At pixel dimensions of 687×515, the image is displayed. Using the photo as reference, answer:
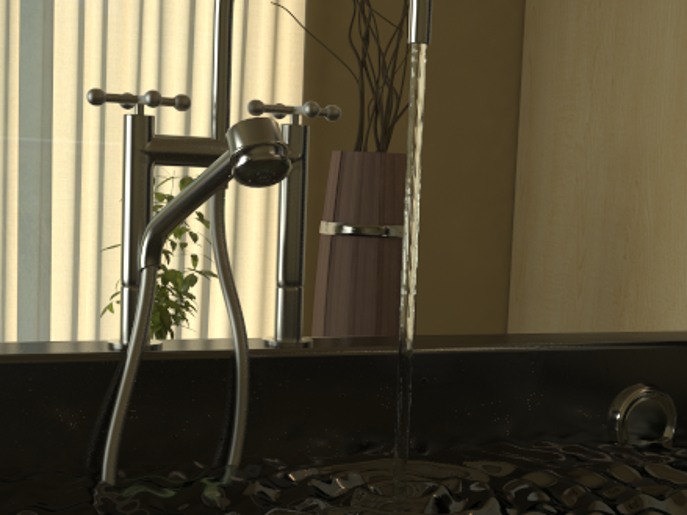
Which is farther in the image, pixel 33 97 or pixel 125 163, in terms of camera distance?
pixel 33 97

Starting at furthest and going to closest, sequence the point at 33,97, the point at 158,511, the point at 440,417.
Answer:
the point at 33,97
the point at 440,417
the point at 158,511

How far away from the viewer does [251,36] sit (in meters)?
3.67

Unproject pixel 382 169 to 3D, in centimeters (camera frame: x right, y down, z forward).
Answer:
(9, -19, 304)

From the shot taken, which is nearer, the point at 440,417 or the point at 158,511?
the point at 158,511

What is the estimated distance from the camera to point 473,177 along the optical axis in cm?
403

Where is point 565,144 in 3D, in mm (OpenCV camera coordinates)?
(618, -312, 3860)

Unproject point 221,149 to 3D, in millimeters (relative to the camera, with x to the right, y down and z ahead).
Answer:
(-120, -106, 1392)

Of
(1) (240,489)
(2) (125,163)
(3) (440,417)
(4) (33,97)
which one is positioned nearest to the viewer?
(1) (240,489)

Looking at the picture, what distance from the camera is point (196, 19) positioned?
3602 millimetres

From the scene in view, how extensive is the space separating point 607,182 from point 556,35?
1.62 feet

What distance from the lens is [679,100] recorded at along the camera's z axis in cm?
341

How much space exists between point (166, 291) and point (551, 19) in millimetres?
1549

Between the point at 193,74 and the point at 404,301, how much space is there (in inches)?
96.3

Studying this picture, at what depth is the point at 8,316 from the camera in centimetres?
345

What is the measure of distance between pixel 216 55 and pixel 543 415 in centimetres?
53

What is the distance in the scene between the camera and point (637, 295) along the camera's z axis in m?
3.55

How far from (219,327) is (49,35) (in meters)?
0.86

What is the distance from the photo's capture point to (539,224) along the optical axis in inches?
157

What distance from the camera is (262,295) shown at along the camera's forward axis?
12.3 feet

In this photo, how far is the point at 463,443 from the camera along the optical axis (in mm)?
1500

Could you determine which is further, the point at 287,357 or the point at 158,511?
the point at 287,357

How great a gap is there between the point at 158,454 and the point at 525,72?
289cm
